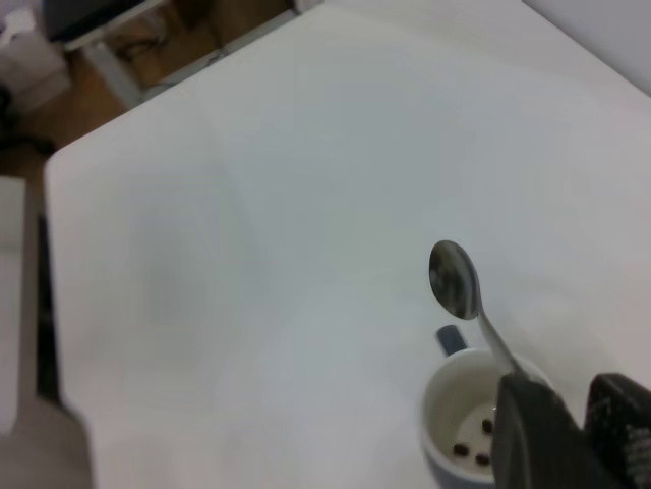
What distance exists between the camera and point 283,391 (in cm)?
49.5

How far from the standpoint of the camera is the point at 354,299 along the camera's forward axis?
1.702ft

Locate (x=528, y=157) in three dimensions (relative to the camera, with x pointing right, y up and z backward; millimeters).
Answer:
(179, 80, -534)

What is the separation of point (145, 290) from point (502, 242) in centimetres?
34.2

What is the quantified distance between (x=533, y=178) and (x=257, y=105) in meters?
0.336

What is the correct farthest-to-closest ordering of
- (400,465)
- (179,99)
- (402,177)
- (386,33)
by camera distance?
(179,99), (386,33), (402,177), (400,465)

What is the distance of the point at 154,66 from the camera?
7.768 ft

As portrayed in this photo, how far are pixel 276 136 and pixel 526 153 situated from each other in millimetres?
267

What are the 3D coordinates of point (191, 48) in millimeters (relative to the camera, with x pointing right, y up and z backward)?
(-482, 758, -2340)

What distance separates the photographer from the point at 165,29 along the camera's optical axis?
8.153ft

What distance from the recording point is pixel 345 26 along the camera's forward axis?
0.740 metres

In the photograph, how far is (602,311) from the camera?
44.0 cm

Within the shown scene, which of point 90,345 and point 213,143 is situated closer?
point 90,345

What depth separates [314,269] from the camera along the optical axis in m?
0.551

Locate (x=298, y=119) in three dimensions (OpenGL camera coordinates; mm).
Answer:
(-23, 142, -676)

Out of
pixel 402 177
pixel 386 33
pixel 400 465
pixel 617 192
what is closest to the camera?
pixel 400 465

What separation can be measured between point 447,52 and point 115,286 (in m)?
0.418

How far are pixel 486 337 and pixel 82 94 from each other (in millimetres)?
2400

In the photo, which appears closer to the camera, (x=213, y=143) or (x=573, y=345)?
(x=573, y=345)

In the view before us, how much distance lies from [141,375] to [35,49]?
224.8cm

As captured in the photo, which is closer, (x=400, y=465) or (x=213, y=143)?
(x=400, y=465)

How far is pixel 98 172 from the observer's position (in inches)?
29.79

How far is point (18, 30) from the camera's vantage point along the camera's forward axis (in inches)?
92.40
